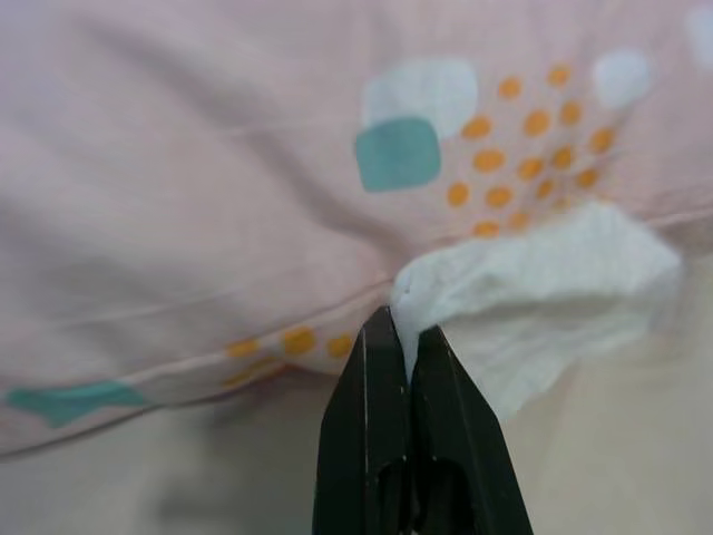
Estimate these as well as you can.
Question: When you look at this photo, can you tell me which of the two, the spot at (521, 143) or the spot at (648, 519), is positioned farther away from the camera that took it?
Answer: In terms of distance to the camera, between the spot at (521, 143) and the spot at (648, 519) the larger belongs to the spot at (648, 519).

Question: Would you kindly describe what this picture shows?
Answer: A black gripper is holding a thin white tissue in front of a pale pink fabric item with colourful shapes, which lies on a plain light surface.

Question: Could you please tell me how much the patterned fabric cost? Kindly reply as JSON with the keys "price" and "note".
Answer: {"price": null, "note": "The price can't be told from the photo."}

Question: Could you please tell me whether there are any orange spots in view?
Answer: Yes, there are.

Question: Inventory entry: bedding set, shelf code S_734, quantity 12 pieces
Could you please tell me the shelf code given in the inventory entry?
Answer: S_734

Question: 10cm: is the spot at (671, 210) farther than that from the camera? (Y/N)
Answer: Y.

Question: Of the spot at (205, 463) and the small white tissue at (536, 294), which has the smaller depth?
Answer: Of the spot at (205, 463) and the small white tissue at (536, 294), nearest the camera position is the small white tissue at (536, 294).

